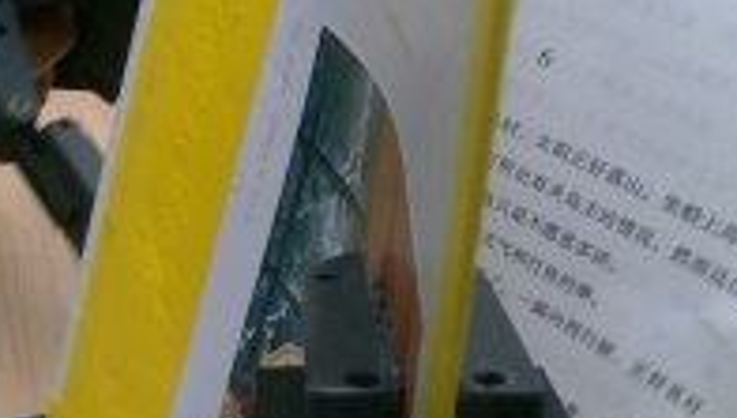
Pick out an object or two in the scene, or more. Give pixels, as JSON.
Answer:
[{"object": "yellow book", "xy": [731, 133]}]

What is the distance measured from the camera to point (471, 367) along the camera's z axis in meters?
0.08

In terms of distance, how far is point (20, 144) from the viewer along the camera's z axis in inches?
8.08

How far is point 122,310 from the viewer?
173mm

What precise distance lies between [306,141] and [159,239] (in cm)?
4.4

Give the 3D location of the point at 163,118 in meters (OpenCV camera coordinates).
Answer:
(-0.042, -0.018, 0.166)

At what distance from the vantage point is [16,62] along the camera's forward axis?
209 millimetres

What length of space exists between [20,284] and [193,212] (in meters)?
0.24

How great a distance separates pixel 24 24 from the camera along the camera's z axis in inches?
9.39

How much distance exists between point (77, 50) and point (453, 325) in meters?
0.22

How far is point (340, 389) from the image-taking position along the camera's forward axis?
0.245ft

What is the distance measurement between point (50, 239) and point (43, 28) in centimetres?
18.0

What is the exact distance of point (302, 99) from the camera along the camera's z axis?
0.14 meters

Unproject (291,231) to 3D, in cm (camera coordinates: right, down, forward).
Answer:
(-1.4, 0.4, 14.4)

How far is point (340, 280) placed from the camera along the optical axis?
10.2cm
